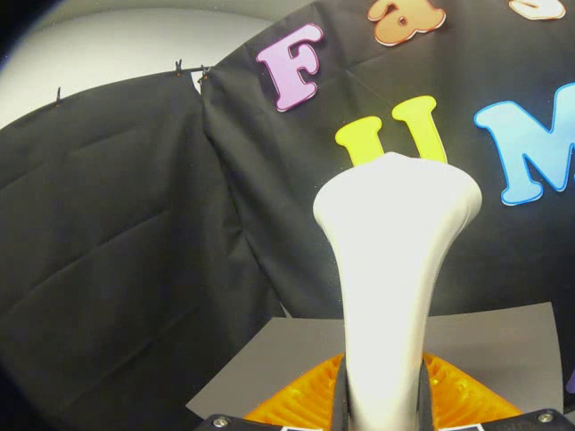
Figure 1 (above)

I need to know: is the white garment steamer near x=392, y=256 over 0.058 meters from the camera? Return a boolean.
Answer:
true
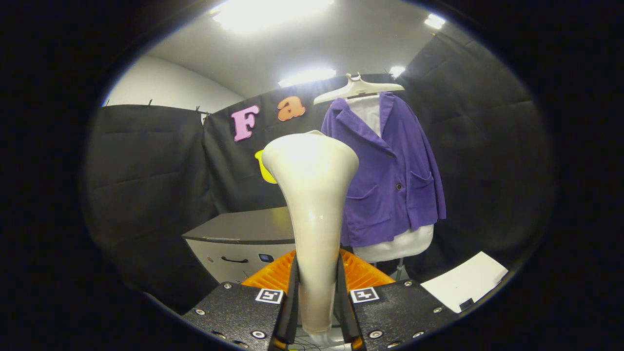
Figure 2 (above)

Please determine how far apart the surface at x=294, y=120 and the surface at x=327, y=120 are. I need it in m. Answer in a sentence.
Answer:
A string stretched from the surface at x=294, y=120 to the surface at x=327, y=120 would measure 0.689 meters.
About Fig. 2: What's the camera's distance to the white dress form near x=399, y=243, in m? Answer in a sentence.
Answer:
In camera coordinates, the white dress form near x=399, y=243 has a depth of 0.481 meters.
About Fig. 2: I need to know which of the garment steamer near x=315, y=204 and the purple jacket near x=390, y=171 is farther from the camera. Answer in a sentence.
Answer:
Between the garment steamer near x=315, y=204 and the purple jacket near x=390, y=171, the object deeper in the scene is the purple jacket.
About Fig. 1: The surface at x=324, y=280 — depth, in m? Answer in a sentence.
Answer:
The depth of the surface at x=324, y=280 is 0.976 meters.
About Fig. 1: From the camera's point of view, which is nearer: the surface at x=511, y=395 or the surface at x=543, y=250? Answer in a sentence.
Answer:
For the surface at x=511, y=395 versus the surface at x=543, y=250, closer to the camera is the surface at x=511, y=395.
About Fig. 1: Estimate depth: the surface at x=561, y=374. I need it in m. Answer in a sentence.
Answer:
From where the picture was taken, the surface at x=561, y=374 is about 0.144 meters away.
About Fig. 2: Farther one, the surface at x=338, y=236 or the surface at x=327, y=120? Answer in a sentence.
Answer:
Of the surface at x=338, y=236 and the surface at x=327, y=120, the more remote from the camera is the surface at x=327, y=120.
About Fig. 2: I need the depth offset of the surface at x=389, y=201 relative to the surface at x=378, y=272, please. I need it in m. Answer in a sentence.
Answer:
How much farther the surface at x=389, y=201 is than the surface at x=378, y=272 from the camera: 0.391 meters.
